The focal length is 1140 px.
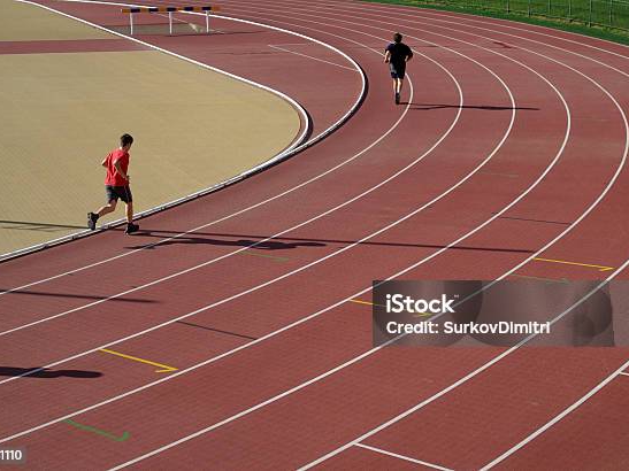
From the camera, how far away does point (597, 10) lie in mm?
38575

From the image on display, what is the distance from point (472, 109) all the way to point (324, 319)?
12.9 m

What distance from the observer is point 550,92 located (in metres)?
26.2

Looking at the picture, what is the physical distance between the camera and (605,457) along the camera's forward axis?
9.07 meters

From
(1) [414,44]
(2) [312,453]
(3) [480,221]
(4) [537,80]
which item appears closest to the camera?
(2) [312,453]

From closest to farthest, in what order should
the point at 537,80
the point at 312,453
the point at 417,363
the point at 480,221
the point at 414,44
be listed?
the point at 312,453 < the point at 417,363 < the point at 480,221 < the point at 537,80 < the point at 414,44

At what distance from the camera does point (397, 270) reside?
13848mm

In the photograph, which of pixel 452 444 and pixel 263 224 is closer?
pixel 452 444

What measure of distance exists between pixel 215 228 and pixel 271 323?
4.14m

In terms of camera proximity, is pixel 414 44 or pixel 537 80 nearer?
pixel 537 80

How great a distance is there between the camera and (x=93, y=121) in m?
24.0

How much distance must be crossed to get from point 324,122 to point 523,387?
13.6m

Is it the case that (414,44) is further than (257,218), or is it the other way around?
(414,44)

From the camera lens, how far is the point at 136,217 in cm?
1674

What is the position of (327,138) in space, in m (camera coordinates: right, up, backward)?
(0.24, 1.87, -21.92)

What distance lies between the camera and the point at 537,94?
85.0 feet

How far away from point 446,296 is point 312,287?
63.7 inches

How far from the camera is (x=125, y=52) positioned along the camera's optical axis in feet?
114

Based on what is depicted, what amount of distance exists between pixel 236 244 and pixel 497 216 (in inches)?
150

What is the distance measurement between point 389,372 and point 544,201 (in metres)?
6.91

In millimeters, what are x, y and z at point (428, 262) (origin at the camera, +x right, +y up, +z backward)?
(1415, -336, -14147)

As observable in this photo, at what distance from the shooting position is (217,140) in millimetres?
22007

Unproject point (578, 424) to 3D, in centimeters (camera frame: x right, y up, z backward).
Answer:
(225, -161, -971)
